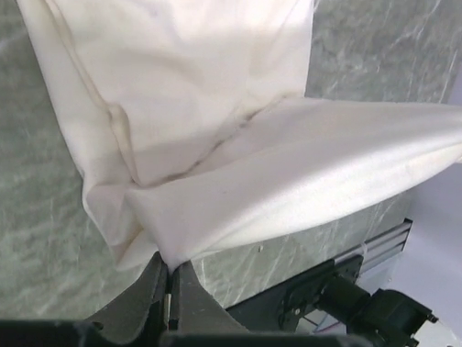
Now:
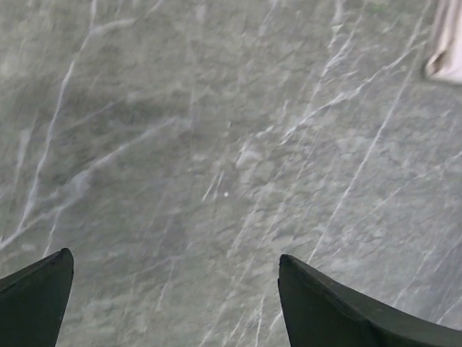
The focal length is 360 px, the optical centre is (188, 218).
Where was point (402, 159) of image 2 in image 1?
[338, 49]
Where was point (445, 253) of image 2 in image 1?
hidden
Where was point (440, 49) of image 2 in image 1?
out of view
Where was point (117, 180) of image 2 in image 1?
[4, 88]
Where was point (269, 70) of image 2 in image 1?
out of view
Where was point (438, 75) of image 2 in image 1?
out of view
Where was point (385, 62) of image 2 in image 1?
out of view
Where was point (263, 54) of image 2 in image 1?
out of view
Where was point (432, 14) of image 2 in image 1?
out of view
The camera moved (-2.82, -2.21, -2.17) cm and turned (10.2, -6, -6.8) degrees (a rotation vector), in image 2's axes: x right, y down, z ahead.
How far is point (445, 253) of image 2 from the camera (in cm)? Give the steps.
Same point in image 1: hidden, so can't triangulate
Estimated depth ≈ 52.9 cm
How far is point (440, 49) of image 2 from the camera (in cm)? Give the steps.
Same point in image 1: out of view, so can't triangulate
Estimated depth ≈ 37.2 cm
